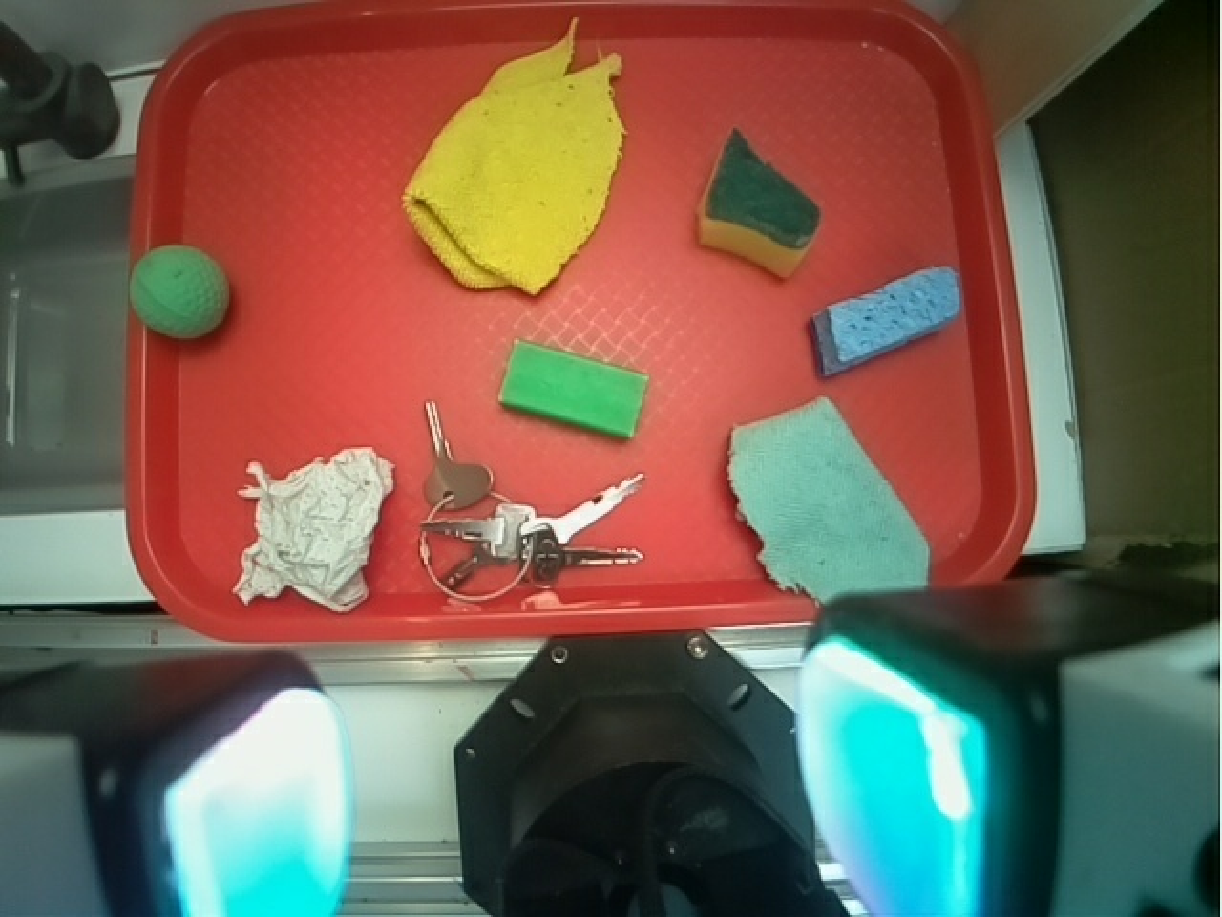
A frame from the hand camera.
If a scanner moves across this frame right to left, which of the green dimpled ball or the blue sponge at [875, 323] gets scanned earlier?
The blue sponge.
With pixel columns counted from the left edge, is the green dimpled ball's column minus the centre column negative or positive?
Negative.
